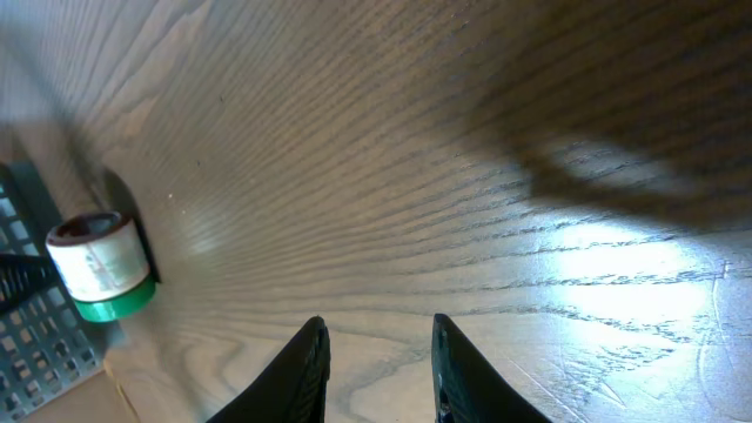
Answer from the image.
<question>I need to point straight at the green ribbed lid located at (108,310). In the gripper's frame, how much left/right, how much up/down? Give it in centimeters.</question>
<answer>25.2 centimeters left; 16.5 centimeters down</answer>
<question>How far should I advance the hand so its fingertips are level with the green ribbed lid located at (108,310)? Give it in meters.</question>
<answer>Roughly 0.212 meters</answer>
